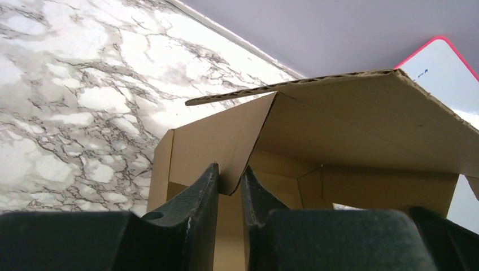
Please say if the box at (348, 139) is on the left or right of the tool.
right
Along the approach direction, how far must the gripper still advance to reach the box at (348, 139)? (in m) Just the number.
0.051
